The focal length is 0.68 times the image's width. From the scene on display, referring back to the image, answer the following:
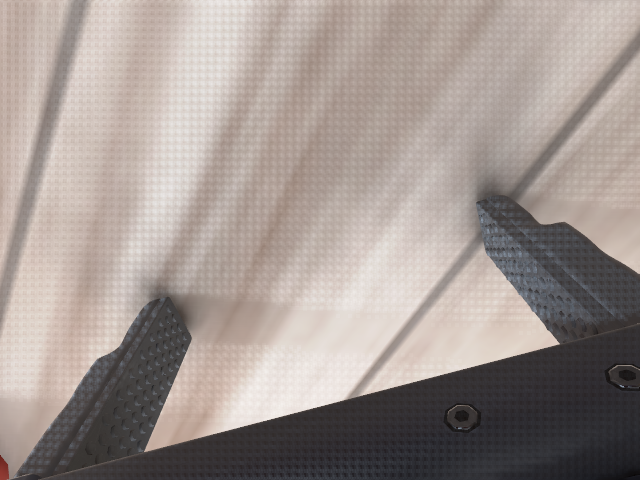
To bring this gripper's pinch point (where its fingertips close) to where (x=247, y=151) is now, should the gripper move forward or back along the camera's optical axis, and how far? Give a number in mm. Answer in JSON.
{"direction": "back", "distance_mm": 19}

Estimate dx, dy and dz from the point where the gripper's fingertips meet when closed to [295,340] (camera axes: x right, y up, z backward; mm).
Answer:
(-11, -28, -18)

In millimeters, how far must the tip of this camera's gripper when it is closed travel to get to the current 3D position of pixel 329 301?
15

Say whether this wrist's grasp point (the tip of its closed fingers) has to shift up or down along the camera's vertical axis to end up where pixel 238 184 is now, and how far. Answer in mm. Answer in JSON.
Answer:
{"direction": "up", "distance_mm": 30}

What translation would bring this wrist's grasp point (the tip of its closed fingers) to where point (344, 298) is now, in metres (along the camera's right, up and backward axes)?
(0.008, -0.010, -0.009)

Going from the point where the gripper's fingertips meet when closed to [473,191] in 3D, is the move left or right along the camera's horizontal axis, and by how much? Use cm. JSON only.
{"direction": "right", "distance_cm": 4.9}

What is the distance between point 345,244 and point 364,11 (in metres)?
0.07

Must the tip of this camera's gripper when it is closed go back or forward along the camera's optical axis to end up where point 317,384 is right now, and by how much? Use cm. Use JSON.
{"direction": "forward", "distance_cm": 3.0}

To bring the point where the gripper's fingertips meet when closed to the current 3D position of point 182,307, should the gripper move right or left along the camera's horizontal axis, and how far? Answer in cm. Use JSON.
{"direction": "left", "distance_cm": 5.3}

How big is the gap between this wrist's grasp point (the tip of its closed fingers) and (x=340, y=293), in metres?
0.01

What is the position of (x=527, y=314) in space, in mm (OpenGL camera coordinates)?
(81, -29, -171)

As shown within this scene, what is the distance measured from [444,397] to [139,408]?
96 millimetres

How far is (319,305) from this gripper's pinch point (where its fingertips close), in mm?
16

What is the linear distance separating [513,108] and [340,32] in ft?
0.19

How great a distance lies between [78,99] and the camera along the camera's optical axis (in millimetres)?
128

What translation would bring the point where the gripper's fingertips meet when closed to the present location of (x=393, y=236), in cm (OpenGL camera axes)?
(2.4, 1.3, 0.3)

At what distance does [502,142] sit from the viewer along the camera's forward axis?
5.43 inches

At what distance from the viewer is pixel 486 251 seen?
0.15m

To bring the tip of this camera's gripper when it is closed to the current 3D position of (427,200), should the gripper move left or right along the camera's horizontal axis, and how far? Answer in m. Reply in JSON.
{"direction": "right", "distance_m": 0.034}

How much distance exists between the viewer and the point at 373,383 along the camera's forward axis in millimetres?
186
